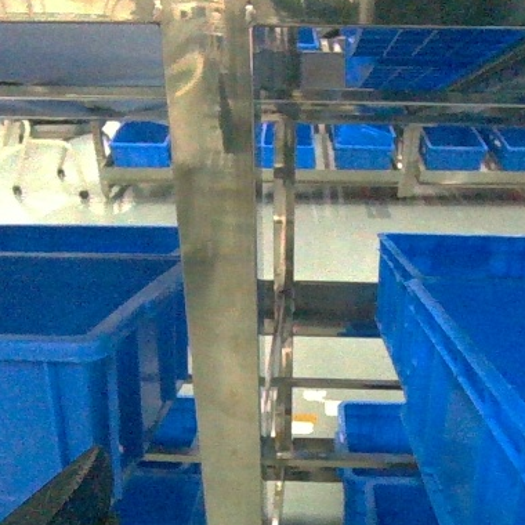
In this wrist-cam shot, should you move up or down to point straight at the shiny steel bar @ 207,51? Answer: Up from the camera's view.
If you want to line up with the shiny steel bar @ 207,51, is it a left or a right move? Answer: I'd say left.
